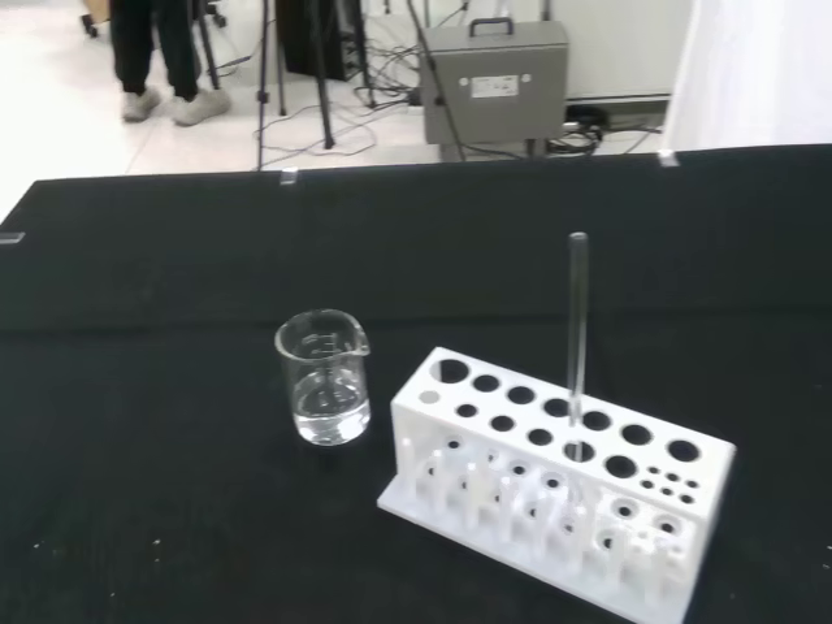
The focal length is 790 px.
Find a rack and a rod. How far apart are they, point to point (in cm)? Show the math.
Rack: pixel (555, 473), depth ≈ 54.1 cm
Rod: pixel (575, 339), depth ≈ 49.5 cm
Difference in the image plane ≈ 9.3 cm
Depth difference = 54.1 − 49.5 = 4.6 cm
Distance = √(difference in the image plane² + depth difference²) = √(9.3² + 4.6²) = 10.4 cm
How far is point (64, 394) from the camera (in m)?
0.740
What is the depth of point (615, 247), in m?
0.889
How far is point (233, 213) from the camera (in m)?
0.989
